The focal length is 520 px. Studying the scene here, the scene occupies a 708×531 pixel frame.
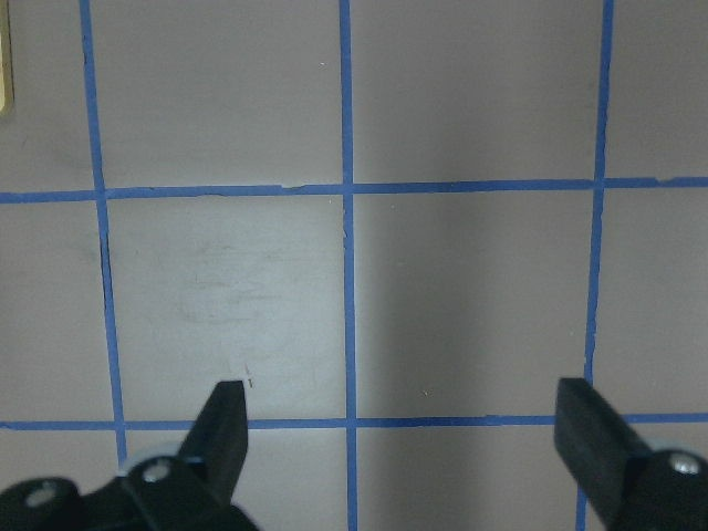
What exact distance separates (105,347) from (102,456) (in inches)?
4.70

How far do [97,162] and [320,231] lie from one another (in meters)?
0.224

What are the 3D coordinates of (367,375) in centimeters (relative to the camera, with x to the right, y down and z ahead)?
(0.5, 11.4, 52.6)

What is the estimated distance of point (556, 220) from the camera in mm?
498

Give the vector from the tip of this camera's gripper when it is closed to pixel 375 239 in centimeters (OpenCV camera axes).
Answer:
(0.1, -6.2, 34.5)

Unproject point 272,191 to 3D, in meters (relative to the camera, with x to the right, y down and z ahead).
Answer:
(-0.087, -0.069, 0.499)

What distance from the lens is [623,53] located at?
47.3 cm

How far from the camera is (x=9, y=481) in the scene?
1.799ft

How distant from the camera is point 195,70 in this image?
482 mm

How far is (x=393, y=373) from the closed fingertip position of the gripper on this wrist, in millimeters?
374

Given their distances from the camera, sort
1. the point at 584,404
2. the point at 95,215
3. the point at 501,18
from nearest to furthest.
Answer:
the point at 584,404
the point at 501,18
the point at 95,215

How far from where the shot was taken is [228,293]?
0.515 m

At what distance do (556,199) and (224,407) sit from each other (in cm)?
44.0

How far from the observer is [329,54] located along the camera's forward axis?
1.569ft

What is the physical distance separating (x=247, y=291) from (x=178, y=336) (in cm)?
8.5

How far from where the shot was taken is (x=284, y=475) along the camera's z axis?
1.783ft

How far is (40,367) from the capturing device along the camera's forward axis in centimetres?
52.8

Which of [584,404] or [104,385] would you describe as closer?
[584,404]

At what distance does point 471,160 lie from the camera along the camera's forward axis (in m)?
0.491

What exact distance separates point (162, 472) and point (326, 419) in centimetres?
45.2

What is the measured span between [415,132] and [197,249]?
240mm

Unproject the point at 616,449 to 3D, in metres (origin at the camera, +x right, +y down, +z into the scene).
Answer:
(0.053, 0.039, 0.108)

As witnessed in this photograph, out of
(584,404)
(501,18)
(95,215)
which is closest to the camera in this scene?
(584,404)

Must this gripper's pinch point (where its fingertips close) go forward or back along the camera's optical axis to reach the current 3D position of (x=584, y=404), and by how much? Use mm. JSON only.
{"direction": "back", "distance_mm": 34}

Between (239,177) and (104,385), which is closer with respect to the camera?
(239,177)

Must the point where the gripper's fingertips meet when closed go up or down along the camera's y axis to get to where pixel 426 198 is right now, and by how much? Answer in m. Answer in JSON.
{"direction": "up", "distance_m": 0.101}
